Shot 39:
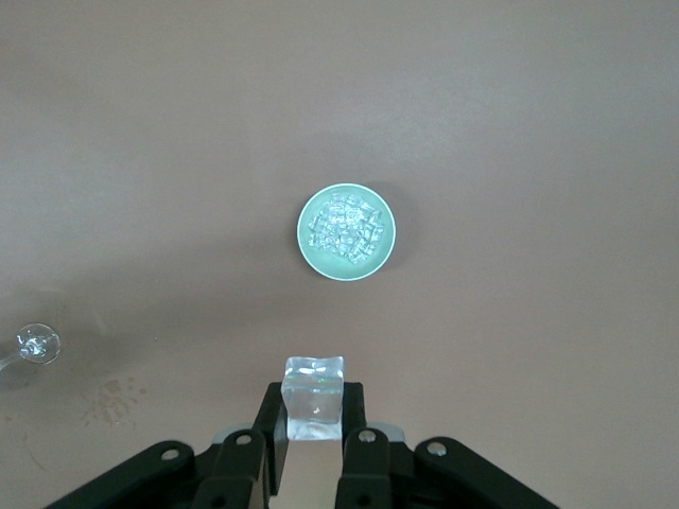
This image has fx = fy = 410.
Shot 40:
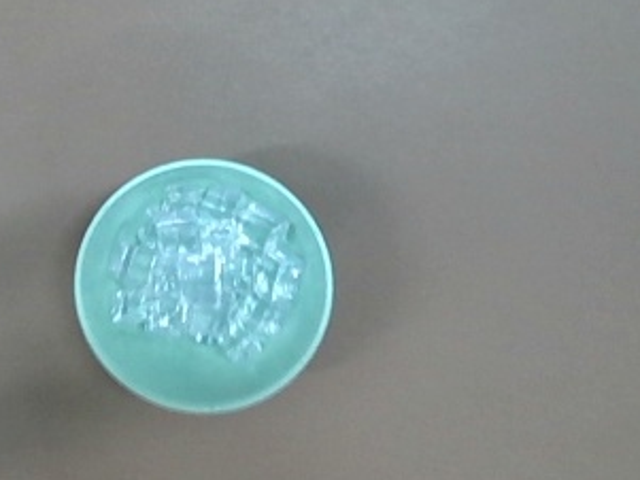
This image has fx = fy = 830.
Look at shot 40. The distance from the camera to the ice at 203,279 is 45 cm.
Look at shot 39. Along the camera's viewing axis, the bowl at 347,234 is 59 cm out.
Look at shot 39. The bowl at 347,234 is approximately 14 cm in width.
